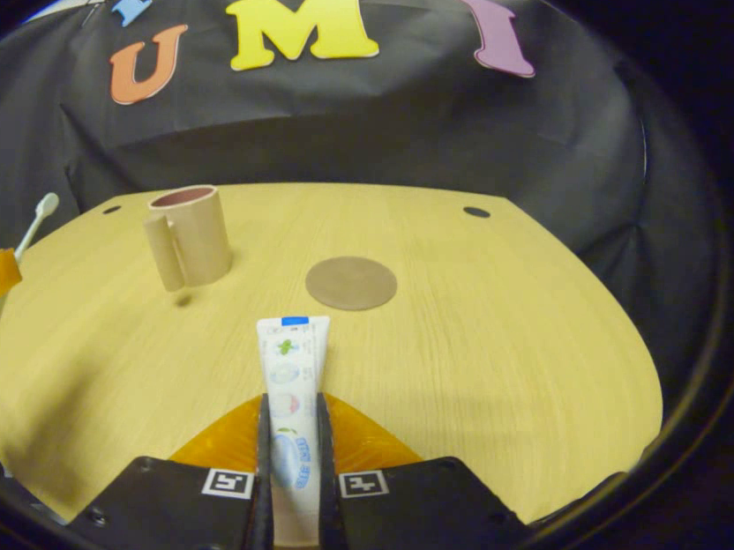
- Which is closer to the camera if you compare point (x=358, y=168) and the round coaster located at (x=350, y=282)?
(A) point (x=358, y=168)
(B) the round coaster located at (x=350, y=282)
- (B)
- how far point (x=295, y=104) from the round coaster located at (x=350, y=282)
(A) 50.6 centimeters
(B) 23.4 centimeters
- (A)
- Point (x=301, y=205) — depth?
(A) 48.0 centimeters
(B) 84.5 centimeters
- (A)
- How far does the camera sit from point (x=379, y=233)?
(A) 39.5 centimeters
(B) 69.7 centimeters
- (A)
